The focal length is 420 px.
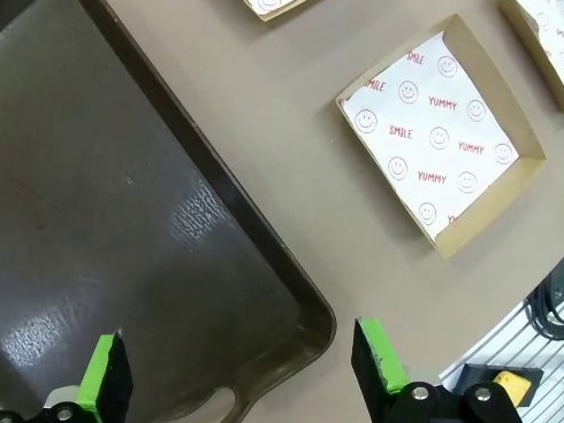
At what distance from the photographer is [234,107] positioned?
12.09 inches

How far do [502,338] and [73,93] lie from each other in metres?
0.587

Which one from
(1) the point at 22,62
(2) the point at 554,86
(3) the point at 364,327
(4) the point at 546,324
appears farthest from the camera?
(4) the point at 546,324

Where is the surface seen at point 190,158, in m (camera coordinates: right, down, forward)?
(-0.067, -0.039, 0.299)

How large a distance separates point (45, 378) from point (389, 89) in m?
0.371

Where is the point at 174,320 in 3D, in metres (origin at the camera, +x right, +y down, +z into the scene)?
(-0.083, 0.085, 0.310)

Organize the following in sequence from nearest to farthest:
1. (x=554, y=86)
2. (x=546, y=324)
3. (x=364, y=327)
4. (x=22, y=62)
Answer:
(x=364, y=327), (x=22, y=62), (x=554, y=86), (x=546, y=324)

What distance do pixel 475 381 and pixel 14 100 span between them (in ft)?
2.028

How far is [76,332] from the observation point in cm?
30.1

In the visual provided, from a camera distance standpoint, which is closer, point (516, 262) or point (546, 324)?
point (516, 262)

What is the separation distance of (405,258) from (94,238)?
24.7 centimetres

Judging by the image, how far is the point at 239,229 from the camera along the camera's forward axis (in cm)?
30.6

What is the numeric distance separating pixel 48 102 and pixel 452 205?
0.335 metres

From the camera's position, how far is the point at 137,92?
0.966 feet

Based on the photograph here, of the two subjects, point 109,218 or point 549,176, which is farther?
point 549,176

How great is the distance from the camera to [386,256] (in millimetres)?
327

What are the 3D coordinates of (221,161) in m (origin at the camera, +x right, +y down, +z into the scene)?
(-0.041, -0.034, 0.283)

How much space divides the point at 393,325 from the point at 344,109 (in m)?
0.180

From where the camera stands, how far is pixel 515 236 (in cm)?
34.2

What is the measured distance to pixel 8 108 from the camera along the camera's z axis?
0.284 m

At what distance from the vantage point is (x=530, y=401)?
1.688ft

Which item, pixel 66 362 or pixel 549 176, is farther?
pixel 549 176

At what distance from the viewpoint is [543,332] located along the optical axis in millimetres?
517
